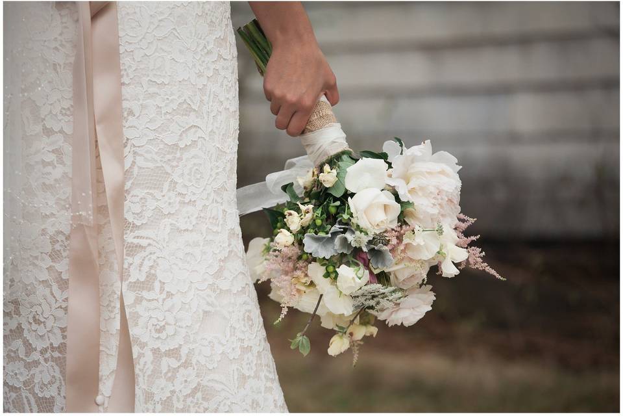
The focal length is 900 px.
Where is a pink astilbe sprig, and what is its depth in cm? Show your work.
Pixel: (285, 273)
Opposite edges: (282, 318), (284, 247)
Apparent span = √((284 - 282)² + (318 - 247)²) = 71 px
Real span ≈ 8.5 cm
Distance = focal length × real span / apparent span = 900 × 8.5 / 71 = 107.7 cm
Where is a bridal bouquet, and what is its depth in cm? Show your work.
Pixel: (357, 229)
Opposite edges: (254, 21), (407, 325)
Apparent span = √((407 - 254)² + (325 - 21)²) = 340 px
Real span ≈ 40.0 cm
Distance = focal length × real span / apparent span = 900 × 40.0 / 340 = 105.9 cm
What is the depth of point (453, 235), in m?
1.059
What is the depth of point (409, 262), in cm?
103.7
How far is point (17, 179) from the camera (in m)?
0.965
